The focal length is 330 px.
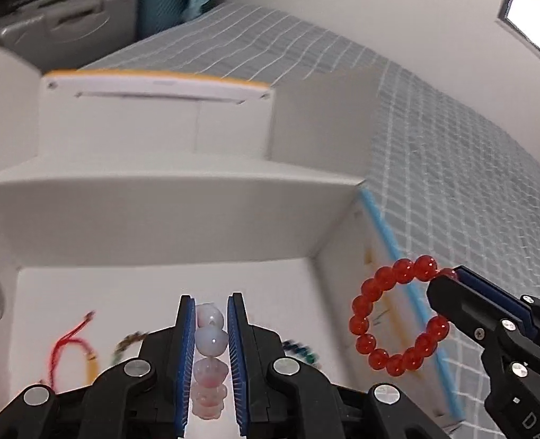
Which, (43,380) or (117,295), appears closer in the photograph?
(43,380)

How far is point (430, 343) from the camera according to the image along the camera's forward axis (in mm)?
157

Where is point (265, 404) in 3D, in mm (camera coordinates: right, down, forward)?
(1, 43, 68)

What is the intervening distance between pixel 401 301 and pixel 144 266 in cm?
23.8

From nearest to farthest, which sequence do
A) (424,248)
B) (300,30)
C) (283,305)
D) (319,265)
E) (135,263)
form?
(135,263) < (283,305) < (319,265) < (424,248) < (300,30)

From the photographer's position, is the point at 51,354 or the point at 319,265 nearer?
the point at 51,354

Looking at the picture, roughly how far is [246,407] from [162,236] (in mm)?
227

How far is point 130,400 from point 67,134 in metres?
0.417

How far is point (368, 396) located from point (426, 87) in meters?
1.208

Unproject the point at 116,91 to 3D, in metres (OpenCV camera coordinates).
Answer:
(-0.200, -0.176, 0.380)

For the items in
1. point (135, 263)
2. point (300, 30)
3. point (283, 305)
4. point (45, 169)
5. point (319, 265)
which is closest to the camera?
point (45, 169)

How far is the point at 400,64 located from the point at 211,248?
3.620ft

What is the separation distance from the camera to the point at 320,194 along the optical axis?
0.961 ft

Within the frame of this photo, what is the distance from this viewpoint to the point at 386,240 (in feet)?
0.875

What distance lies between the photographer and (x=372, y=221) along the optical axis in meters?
0.285

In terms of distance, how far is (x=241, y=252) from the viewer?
1.082 feet

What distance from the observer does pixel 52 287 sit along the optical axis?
0.821 feet

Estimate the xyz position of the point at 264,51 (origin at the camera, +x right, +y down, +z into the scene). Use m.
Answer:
(0.002, -0.486, 0.862)

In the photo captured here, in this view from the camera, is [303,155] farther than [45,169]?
Yes

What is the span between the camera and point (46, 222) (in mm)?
217

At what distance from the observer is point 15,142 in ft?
0.814

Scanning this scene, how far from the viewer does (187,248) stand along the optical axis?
299 mm

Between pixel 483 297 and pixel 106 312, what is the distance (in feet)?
0.926
